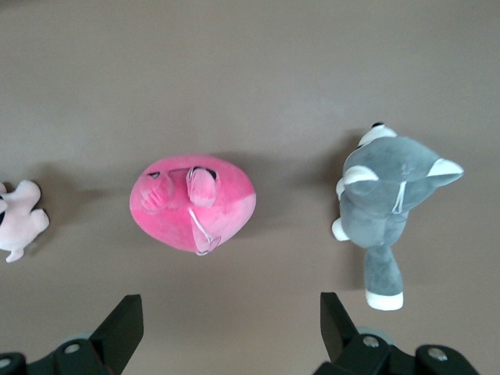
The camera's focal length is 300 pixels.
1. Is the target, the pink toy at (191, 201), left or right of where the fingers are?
left
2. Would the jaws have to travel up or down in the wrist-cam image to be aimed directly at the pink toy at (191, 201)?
up
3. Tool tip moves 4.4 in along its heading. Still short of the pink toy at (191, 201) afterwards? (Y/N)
Y
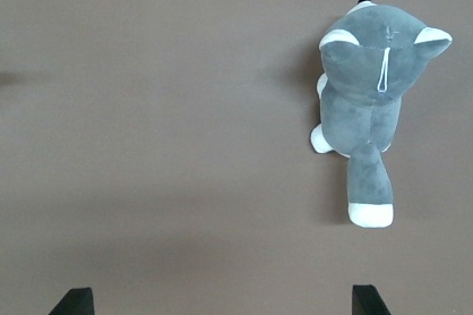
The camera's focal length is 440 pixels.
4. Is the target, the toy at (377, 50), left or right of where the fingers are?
right
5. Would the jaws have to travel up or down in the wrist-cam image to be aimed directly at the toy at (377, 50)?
up
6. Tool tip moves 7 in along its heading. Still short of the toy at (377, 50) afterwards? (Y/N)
Y
